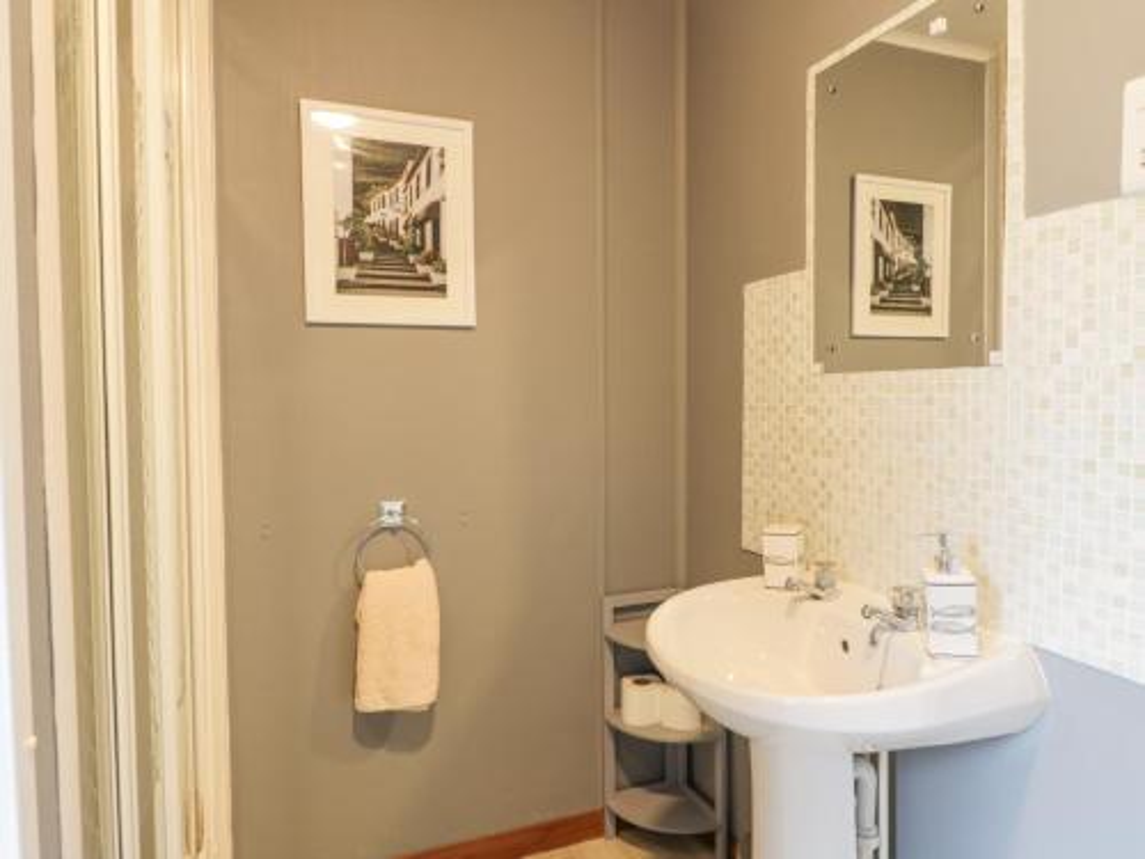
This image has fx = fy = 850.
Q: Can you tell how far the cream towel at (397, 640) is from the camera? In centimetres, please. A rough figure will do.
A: about 172 centimetres
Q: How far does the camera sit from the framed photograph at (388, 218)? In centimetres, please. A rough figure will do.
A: about 174 centimetres
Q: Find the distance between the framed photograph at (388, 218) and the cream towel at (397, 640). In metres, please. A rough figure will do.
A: about 0.86 metres
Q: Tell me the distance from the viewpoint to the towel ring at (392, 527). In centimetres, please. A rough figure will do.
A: about 178 centimetres
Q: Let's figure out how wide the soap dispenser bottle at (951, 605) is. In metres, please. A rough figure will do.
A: about 0.07 metres
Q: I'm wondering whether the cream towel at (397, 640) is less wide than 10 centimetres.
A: no
